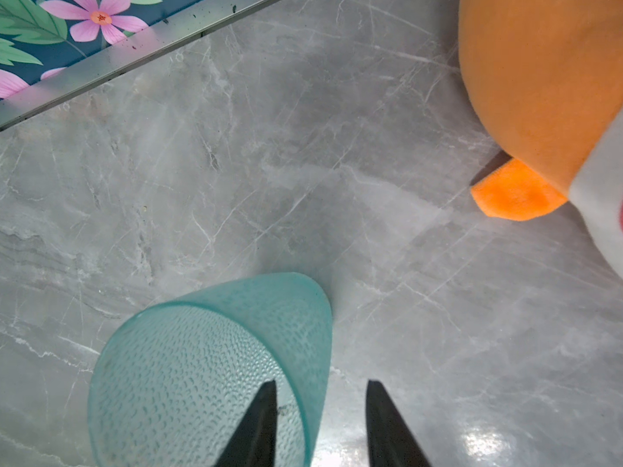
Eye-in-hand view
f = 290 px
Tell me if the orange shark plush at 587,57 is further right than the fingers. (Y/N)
Y.
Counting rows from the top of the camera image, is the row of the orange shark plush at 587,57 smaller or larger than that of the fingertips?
The row number is smaller for the orange shark plush at 587,57.
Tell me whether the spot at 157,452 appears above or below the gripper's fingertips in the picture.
The spot at 157,452 appears below the gripper's fingertips in the picture.
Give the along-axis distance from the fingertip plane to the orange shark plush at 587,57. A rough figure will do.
The orange shark plush at 587,57: 3 in.
